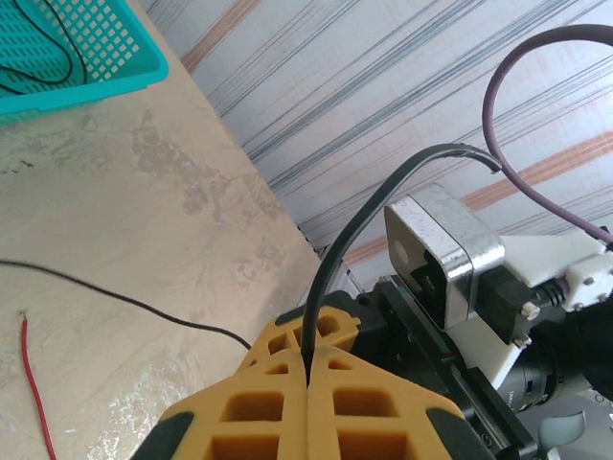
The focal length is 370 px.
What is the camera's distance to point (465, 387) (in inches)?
5.97

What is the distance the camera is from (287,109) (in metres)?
0.725

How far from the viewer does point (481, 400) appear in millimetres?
148

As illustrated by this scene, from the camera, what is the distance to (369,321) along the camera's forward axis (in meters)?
0.173

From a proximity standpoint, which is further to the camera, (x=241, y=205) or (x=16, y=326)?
(x=241, y=205)

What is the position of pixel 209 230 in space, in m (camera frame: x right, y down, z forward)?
(-0.140, 0.004, 0.559)

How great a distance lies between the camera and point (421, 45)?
23.88 inches

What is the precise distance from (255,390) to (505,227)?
739 mm

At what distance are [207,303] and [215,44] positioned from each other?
501mm

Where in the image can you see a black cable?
[320, 280]

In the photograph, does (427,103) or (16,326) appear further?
(427,103)

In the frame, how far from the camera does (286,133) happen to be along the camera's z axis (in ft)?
2.453

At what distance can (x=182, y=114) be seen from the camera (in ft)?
2.038

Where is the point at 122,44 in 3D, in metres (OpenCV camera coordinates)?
(-0.227, -0.230, 0.466)

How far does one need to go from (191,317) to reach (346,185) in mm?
417

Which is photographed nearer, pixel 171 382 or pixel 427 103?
pixel 171 382

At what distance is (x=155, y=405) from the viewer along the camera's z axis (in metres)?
0.392

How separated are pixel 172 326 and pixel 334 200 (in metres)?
0.438
